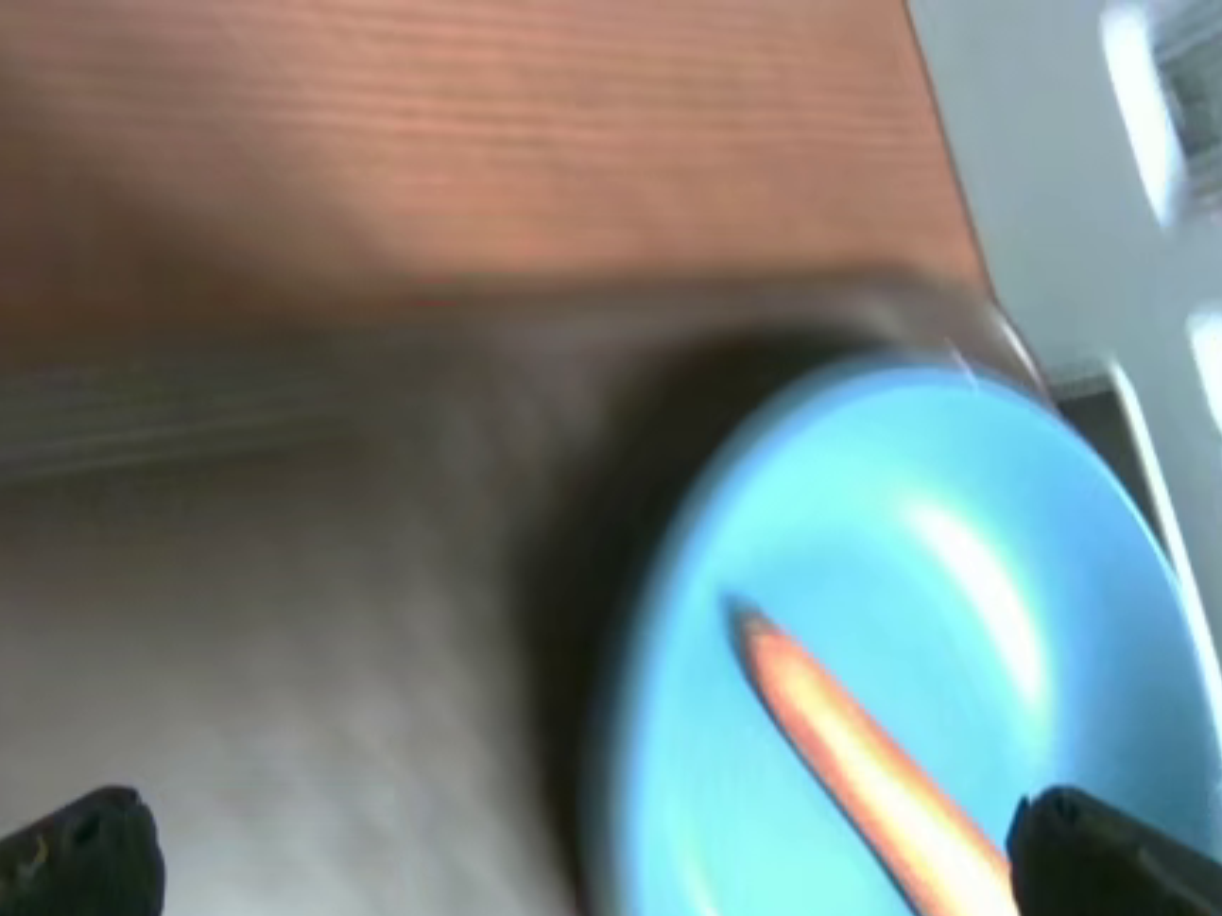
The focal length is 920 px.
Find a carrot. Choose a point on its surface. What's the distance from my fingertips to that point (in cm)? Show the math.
Where the fingertips would meet: at (574, 837), depth ≈ 9.5 cm
Carrot: at (951, 869), depth ≈ 23.4 cm
Forward = object depth − fingertip depth = 23.4 − 9.5 = 13.9 cm
Right of the fingertips ≈ 9.5 cm
Down from the fingertips ≈ 5.8 cm
Total distance = √(forward² + right² + down²) = √(13.9² + 9.5² + 5.8²) = 17.8 cm
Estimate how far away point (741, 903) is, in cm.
23.2
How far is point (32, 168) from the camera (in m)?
0.18
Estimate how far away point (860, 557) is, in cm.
26.8
